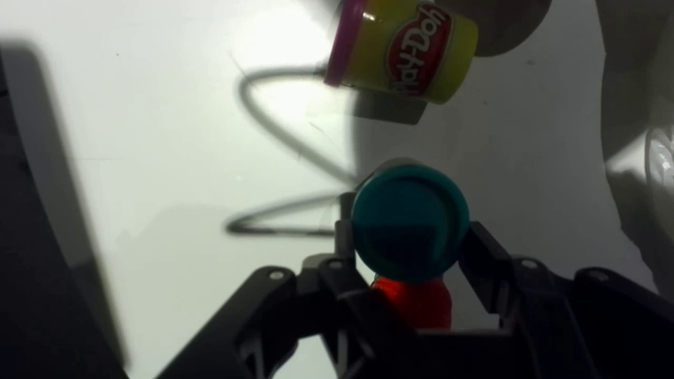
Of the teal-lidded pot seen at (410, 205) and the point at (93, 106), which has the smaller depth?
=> The teal-lidded pot seen at (410, 205).
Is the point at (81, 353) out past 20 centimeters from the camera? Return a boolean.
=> True
